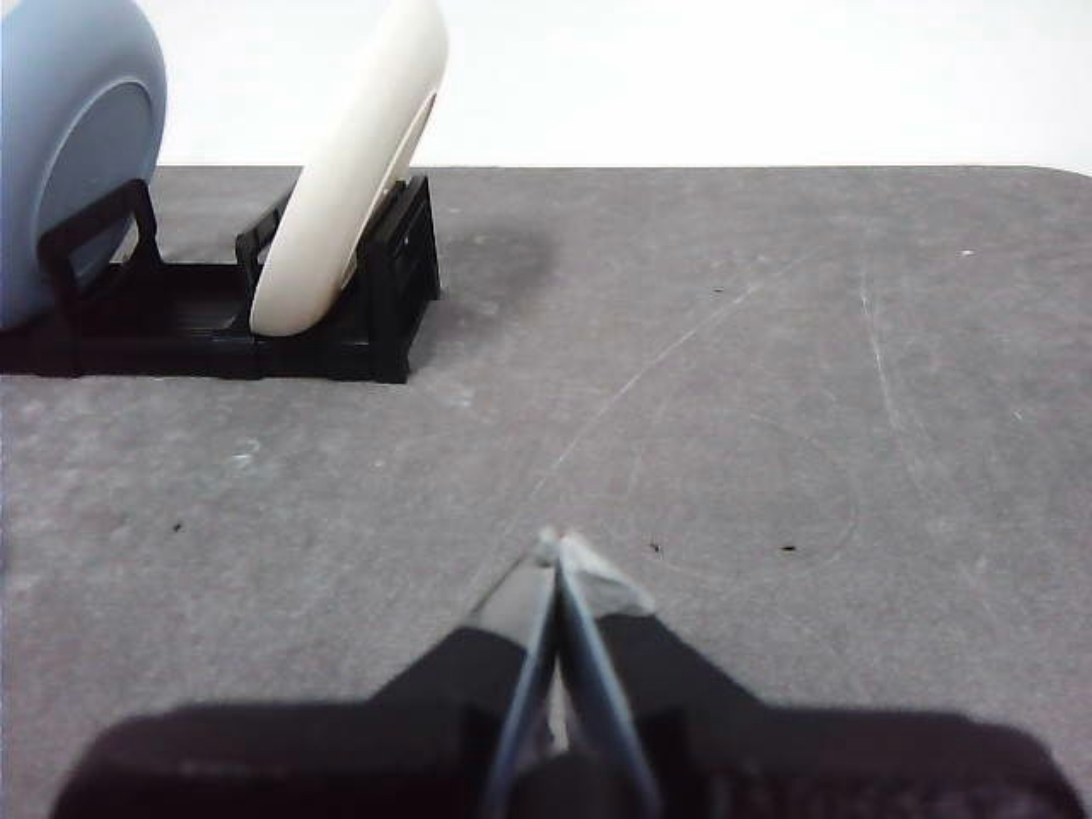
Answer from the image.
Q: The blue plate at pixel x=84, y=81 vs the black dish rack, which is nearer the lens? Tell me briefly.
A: The blue plate, by the look of it.
